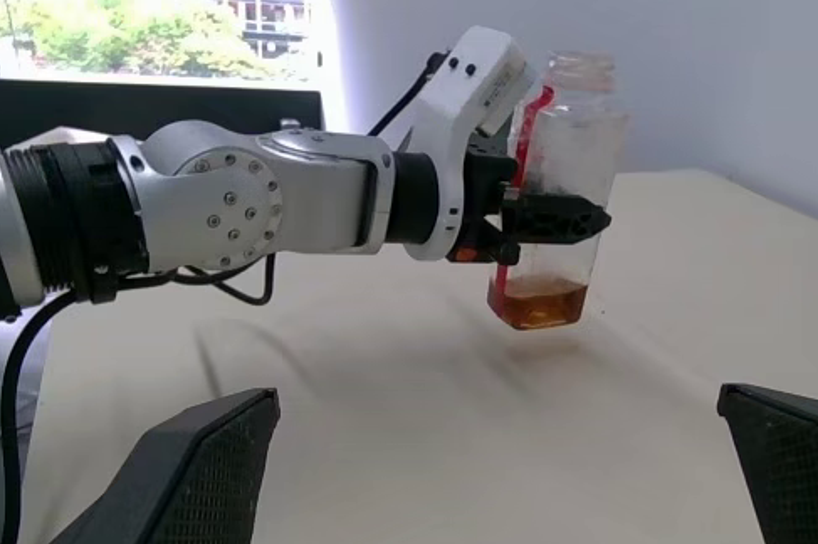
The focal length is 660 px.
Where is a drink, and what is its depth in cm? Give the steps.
Pixel: (534, 303)
Edge pixels: (491, 306), (583, 298)
Size in the image = sqrt((583 - 491)^2 + (306 - 298)^2) = 92 px
Actual size: about 6.2 cm
Distance from the camera = focal length * actual size / size in the image = 660 * 6.2 / 92 = 44.5 cm
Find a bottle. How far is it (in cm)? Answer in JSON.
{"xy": [565, 140], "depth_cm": 36.4}
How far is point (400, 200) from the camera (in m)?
0.34
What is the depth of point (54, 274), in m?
0.27
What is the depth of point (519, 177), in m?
0.38
